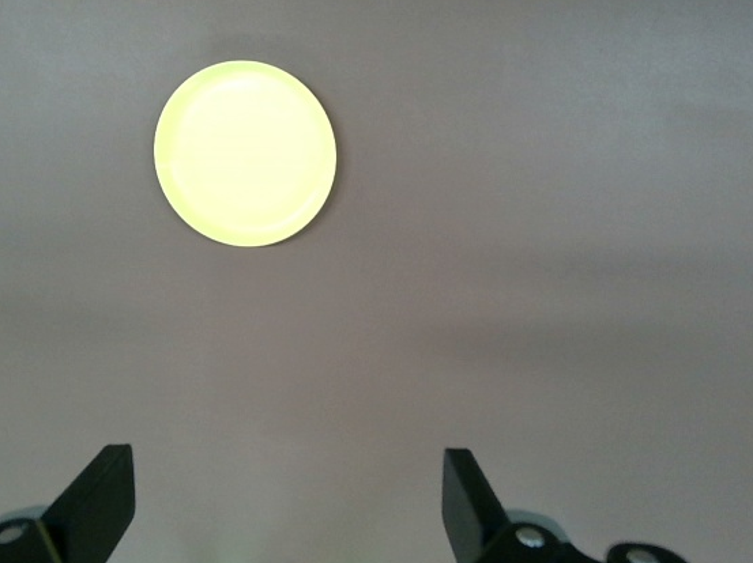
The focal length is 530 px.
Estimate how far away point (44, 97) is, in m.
0.541
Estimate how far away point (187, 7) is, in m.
0.515
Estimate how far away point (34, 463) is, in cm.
64.7
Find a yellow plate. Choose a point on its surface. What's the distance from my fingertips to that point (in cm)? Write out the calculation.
Where the fingertips would meet: at (294, 461), depth: about 16.4 cm
Yellow plate: at (245, 152), depth: about 54.4 cm
Forward = object depth - fingertip depth = 54.4 - 16.4 = 38.0 cm
Right of the fingertips: about -7.5 cm
Down from the fingertips: about -18.1 cm
Distance = sqrt(forward^2 + right^2 + down^2) = sqrt(38.0^2 + (-7.5)^2 + (-18.1)^2) = 42.8 cm
